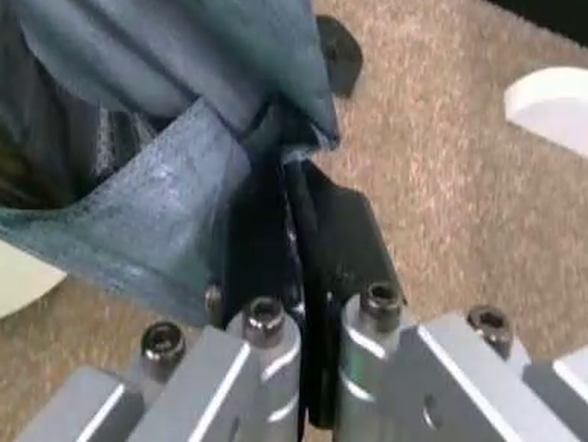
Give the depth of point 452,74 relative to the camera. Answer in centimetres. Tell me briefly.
43.9 cm.
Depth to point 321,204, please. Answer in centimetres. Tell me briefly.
It's about 12.0 cm away.
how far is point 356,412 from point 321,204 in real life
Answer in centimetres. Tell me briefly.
That's roughly 3.9 cm.
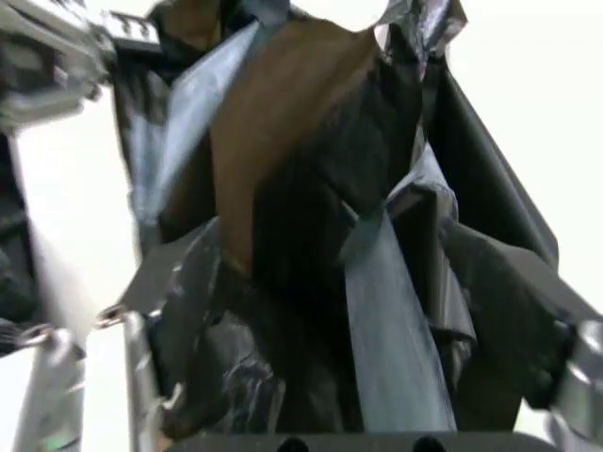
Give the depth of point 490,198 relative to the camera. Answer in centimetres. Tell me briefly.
26.0 cm.
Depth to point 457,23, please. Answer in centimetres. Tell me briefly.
It's about 25.3 cm away.
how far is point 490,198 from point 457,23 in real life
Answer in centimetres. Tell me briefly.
That's roughly 11.4 cm.
